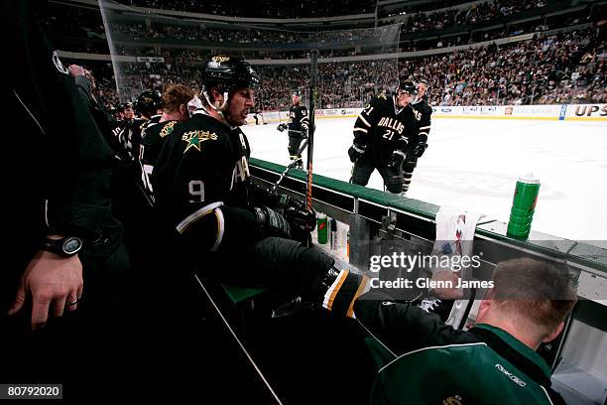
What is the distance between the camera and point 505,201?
11.7ft

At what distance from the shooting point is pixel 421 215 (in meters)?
1.79

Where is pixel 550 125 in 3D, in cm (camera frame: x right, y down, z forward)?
(810, -251, 966)

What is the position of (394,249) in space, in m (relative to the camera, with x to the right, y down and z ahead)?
(0.65, 0.34, 2.12)

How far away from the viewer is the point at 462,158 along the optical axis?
5867 millimetres

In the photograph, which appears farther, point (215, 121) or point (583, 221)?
point (583, 221)

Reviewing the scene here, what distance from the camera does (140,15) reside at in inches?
301

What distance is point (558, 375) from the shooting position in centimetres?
149

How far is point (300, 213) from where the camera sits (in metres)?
2.32

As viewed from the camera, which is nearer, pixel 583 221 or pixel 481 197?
pixel 583 221

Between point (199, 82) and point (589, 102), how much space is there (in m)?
14.3

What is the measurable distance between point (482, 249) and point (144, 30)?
970 centimetres

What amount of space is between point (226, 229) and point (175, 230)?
347 millimetres

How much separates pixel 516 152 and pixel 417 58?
2785 centimetres

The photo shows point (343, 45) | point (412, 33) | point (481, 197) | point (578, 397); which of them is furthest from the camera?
point (412, 33)

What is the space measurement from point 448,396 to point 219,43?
1404cm

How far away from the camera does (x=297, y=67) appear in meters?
16.8

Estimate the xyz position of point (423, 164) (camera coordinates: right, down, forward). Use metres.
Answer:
(2.35, -0.75, 5.79)

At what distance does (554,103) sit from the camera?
11.3 metres

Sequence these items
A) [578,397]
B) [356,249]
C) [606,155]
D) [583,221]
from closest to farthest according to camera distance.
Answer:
[578,397] → [356,249] → [583,221] → [606,155]

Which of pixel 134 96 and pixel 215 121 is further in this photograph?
pixel 134 96

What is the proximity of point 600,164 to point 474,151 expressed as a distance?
2.01 meters

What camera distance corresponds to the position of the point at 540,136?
764 cm
